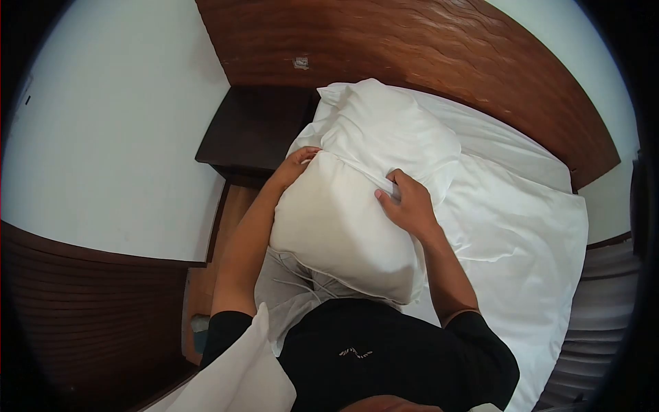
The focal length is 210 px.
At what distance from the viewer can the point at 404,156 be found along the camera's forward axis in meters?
0.41

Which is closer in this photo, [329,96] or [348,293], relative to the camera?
[348,293]

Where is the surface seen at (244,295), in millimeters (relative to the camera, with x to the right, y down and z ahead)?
(-148, 164, 349)

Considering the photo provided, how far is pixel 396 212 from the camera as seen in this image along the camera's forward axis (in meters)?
0.36

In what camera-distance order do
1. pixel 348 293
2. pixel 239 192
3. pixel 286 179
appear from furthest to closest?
pixel 239 192 > pixel 348 293 > pixel 286 179

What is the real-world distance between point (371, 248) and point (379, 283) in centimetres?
8.2

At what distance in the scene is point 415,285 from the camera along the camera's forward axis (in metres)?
0.43

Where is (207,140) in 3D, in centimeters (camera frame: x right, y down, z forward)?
(-59.1, -33.9, 91.7)

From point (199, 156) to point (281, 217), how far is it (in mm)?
749

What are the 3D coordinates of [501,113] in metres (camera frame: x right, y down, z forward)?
(0.916, -0.488, 0.717)

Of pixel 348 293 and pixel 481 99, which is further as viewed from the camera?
pixel 481 99

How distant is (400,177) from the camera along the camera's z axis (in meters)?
0.37

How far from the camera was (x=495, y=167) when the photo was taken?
23.55 inches

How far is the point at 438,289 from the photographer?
35.4 centimetres

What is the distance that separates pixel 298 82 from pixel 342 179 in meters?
0.80

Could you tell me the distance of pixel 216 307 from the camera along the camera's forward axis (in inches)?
12.08

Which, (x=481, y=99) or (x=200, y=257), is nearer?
(x=481, y=99)

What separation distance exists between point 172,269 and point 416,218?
1.48 metres

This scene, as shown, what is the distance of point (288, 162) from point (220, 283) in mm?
302

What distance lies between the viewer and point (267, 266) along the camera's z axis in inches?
23.67

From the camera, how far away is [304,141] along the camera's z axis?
0.70 meters

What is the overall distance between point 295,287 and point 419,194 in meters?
0.41

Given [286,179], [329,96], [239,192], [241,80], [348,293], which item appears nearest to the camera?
[286,179]
